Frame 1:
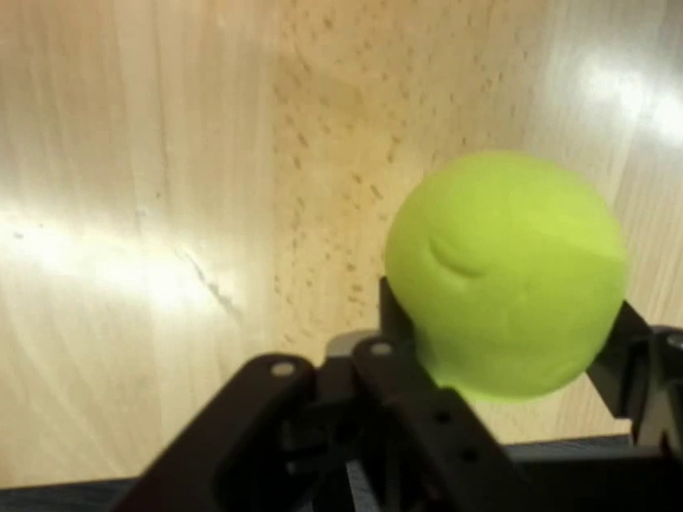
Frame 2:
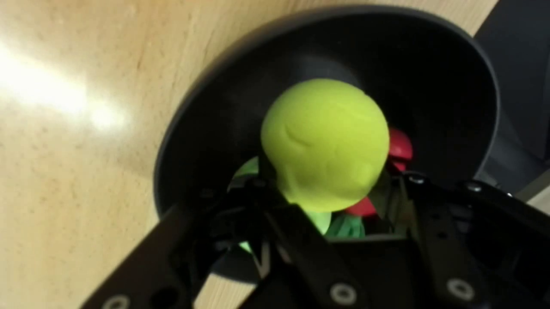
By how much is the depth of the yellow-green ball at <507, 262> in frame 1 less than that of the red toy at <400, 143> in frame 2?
0.071 meters

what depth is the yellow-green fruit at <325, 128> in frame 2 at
0.132 meters

